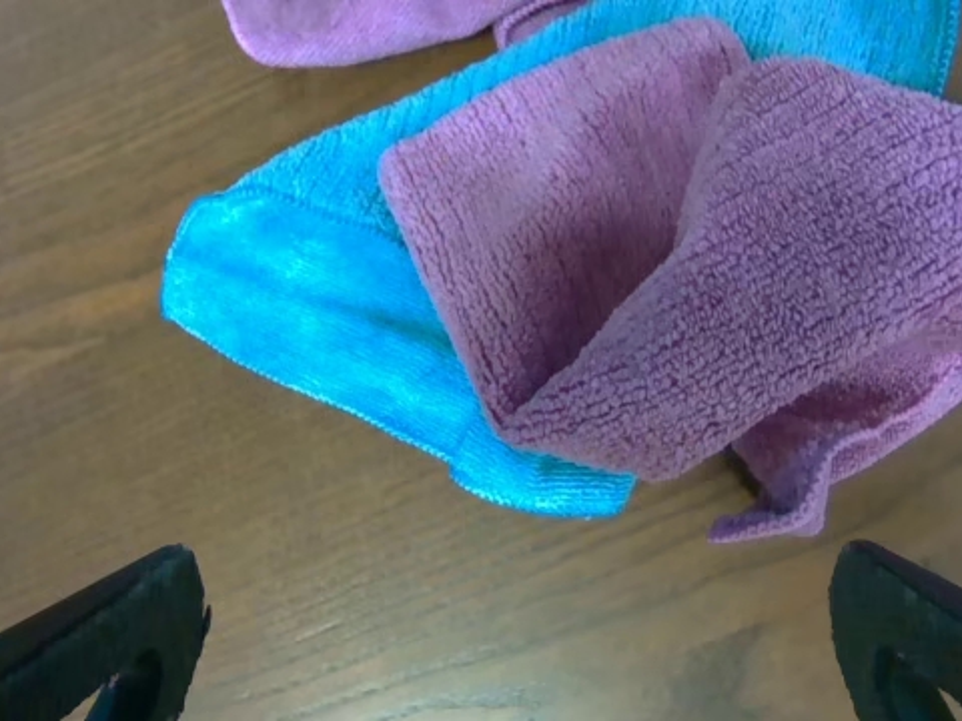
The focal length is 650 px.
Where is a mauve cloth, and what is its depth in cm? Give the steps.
Position in the image: (750, 273)
Edges: (760, 536), (769, 62)
Size in pixels = √((769 - 760)² + (536 - 62)²) = 474 px
Actual size ≈ 11.3 cm
Depth = focal length × actual size / size in pixels = 650 × 11.3 / 474 = 15.5 cm
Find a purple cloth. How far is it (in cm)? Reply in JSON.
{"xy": [297, 33], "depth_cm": 25.1}
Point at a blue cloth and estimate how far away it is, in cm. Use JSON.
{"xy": [293, 289], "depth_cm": 24.2}
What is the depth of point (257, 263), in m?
0.246
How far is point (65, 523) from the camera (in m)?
0.241
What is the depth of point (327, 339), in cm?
23.7
